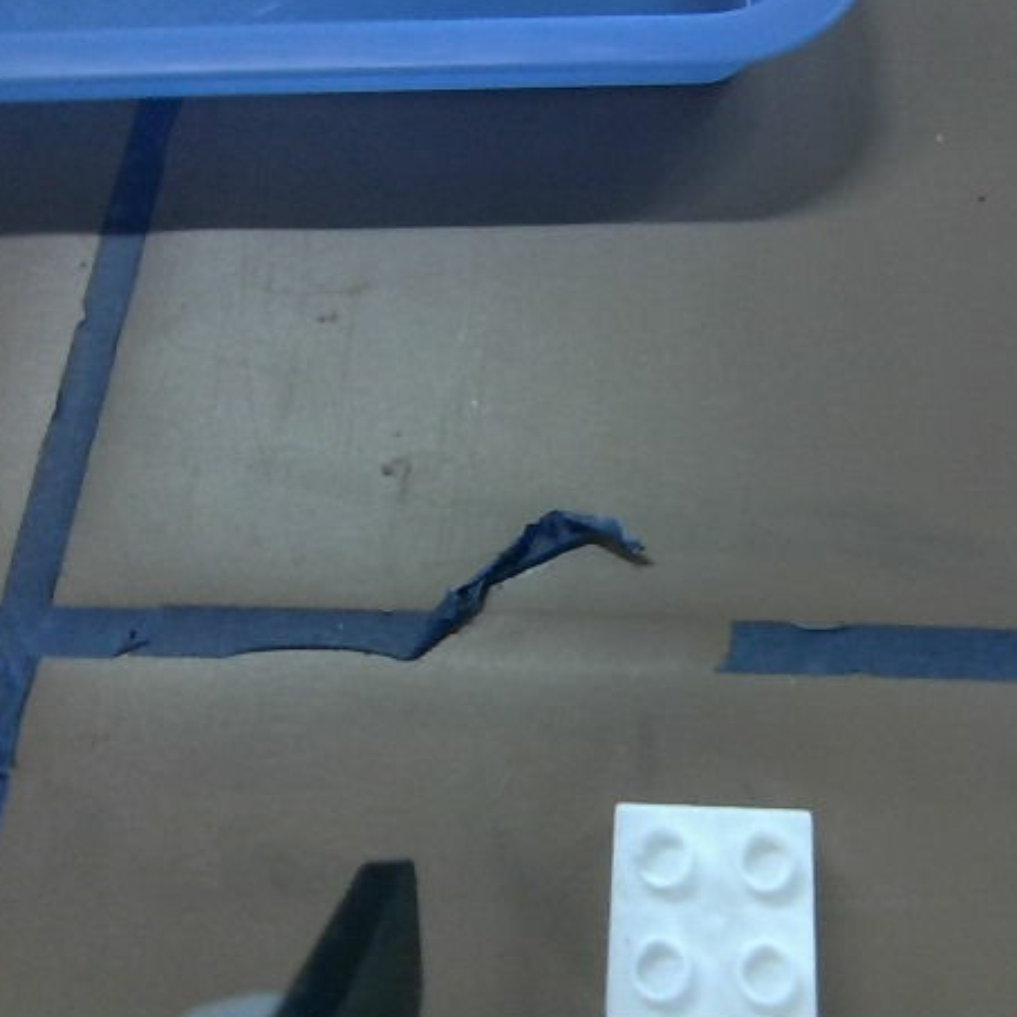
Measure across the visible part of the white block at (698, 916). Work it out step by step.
Real span ~ 3.1 cm
Endpoints: (612, 913), (813, 920)
Apparent span = sqrt((813 - 612)**2 + (920 - 913)**2) = 201 px
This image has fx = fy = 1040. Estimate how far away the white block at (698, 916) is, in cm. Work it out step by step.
Depth = focal length * real span / apparent span = 1040 * 3.1 / 201 = 16.0 cm
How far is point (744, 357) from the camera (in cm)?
22.1
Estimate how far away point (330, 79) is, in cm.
21.3
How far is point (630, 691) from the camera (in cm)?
19.4
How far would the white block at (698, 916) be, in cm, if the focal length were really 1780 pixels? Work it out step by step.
Depth = focal length * real span / apparent span = 1780 * 3.1 / 201 = 27.5 cm
